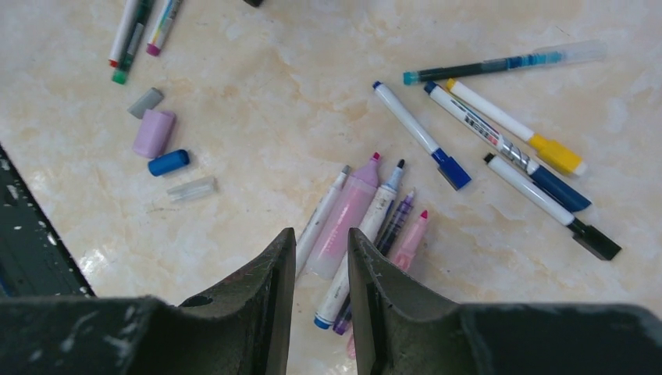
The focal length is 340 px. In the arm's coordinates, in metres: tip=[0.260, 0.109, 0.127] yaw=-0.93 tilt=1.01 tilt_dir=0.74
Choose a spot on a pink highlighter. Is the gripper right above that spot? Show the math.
Pink highlighter: at (348, 212)
Going straight down, the gripper lands at: (347, 236)
Gap right in the image ≈ 0.002 m
Gap up in the image ≈ 0.017 m
Image right, in the arm's axes = (cos(yaw), sin(yaw)) = (cos(-0.93), sin(-0.93)) = (0.598, -0.802)
Image up, in the arm's axes = (-sin(yaw), cos(yaw)) = (0.802, 0.598)
Move = gap right × image right + gap up × image up = 0.002 × (0.598, -0.802) + 0.017 × (0.802, 0.598) = (0.015, 0.009) m
Goal = tip + move = (0.260, 0.109) + (0.015, 0.009) = (0.275, 0.118) m
Distance to move = √(0.015² + 0.009²) = 0.017 m
Lined up (within 0.02 m)? 0.017 < 0.02, so yes
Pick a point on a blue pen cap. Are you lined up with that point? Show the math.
Blue pen cap: at (173, 160)
Going straight down, the gripper lands at: (347, 236)
Gap right in the image ≈ -0.145 m
Gap up in the image ≈ 0.062 m
Image right, in the arm's axes = (cos(yaw), sin(yaw)) = (cos(-0.93), sin(-0.93)) = (0.598, -0.802)
Image up, in the arm's axes = (-sin(yaw), cos(yaw)) = (0.802, 0.598)
Move = gap right × image right + gap up × image up = -0.145 × (0.598, -0.802) + 0.062 × (0.802, 0.598) = (-0.037, 0.153) m
Goal = tip + move = (0.260, 0.109) + (-0.037, 0.153) = (0.223, 0.262) m
Distance to move = √((-0.037)² + 0.153²) = 0.157 m
Lined up (within 0.02 m)? 0.157 ≥ 0.02, so no
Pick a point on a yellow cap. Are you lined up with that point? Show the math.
Yellow cap: at (561, 159)
Going straight down, the gripper lands at: (347, 236)
Gap right in the image ≈ 0.152 m
Gap up in the image ≈ 0.053 m
Image right, in the arm's axes = (cos(yaw), sin(yaw)) = (cos(-0.93), sin(-0.93)) = (0.598, -0.802)
Image up, in the arm's axes = (-sin(yaw), cos(yaw)) = (0.802, 0.598)
Move = gap right × image right + gap up × image up = 0.152 × (0.598, -0.802) + 0.053 × (0.802, 0.598) = (0.133, -0.090) m
Goal = tip + move = (0.260, 0.109) + (0.133, -0.090) = (0.393, 0.019) m
Distance to move = √(0.133² + (-0.090)²) = 0.161 m
Lined up (within 0.02 m)? 0.161 ≥ 0.02, so no
